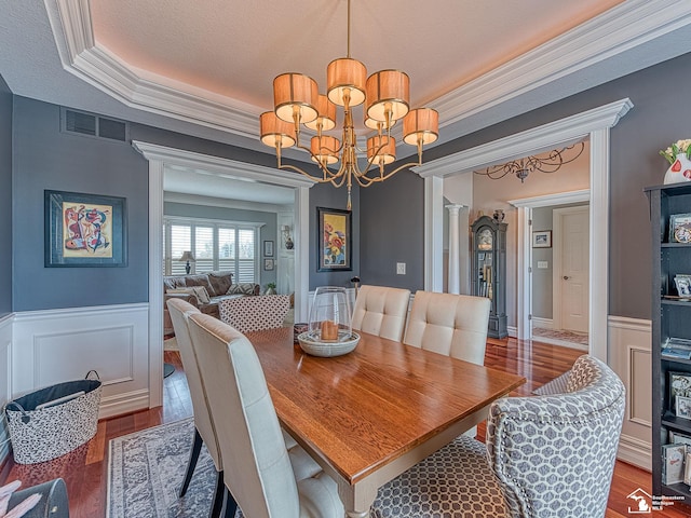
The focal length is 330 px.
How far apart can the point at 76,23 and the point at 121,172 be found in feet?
3.78

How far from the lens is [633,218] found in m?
2.00

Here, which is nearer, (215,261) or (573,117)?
(573,117)

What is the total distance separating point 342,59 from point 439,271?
2.39 m

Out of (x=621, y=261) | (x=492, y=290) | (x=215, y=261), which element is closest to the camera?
(x=621, y=261)

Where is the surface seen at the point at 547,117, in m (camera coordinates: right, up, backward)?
(1.49, 1.05, -2.40)

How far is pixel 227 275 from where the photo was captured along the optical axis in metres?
6.98

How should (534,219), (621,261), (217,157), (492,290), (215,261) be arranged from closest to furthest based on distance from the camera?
(621,261) < (217,157) < (492,290) < (534,219) < (215,261)

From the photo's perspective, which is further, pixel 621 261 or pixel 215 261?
pixel 215 261

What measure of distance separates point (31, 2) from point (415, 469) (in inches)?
100

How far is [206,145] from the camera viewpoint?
302 cm

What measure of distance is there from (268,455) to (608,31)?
2557 mm

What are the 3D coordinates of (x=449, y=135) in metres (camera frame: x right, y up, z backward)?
(0.96, 1.14, -2.99)

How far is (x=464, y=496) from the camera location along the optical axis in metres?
1.03

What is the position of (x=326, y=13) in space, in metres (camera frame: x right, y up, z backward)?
(-0.10, 1.34, -1.77)

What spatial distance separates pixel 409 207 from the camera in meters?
3.58

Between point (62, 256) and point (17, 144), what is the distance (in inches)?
32.0

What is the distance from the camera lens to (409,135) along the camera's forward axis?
1737 mm

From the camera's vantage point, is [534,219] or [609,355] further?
[534,219]

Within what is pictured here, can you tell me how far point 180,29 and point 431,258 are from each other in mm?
2685

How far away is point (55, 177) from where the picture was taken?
2385 millimetres

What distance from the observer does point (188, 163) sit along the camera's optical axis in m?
2.91

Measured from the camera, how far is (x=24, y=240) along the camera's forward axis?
2291mm
